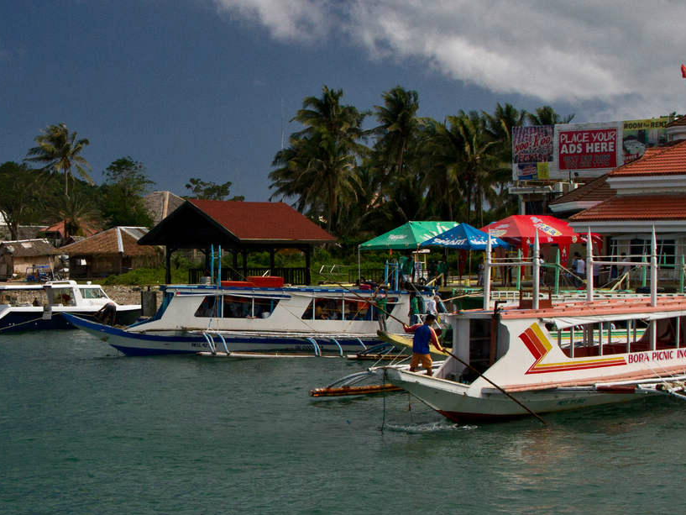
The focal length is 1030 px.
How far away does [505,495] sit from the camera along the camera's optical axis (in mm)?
16723

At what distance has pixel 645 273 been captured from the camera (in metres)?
38.5

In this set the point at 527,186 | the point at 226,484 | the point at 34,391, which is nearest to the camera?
the point at 226,484

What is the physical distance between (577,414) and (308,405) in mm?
6288

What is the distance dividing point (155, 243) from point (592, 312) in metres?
24.8

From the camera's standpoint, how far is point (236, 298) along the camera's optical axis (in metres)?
35.6

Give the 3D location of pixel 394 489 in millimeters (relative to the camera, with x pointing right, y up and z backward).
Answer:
(830, -3789, -17074)

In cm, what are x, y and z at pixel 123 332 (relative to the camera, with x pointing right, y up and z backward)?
(-771, -261, -3580)

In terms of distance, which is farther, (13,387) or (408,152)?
(408,152)

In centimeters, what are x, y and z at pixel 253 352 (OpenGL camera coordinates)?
(-301, -318, -3461)

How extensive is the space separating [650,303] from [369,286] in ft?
41.9

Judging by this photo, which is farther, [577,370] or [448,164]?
[448,164]

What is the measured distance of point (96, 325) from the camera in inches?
1414

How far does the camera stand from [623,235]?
41593 mm

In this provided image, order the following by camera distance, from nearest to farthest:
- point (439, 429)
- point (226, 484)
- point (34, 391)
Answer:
point (226, 484), point (439, 429), point (34, 391)

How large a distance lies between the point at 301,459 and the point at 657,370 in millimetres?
9785

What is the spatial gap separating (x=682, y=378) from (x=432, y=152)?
38.5 meters

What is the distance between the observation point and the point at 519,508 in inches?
629

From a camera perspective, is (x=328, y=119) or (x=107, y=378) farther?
(x=328, y=119)

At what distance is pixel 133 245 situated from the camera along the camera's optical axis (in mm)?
69397

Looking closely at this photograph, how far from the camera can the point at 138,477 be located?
1798 centimetres

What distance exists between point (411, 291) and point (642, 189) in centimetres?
1314

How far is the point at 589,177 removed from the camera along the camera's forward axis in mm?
60949
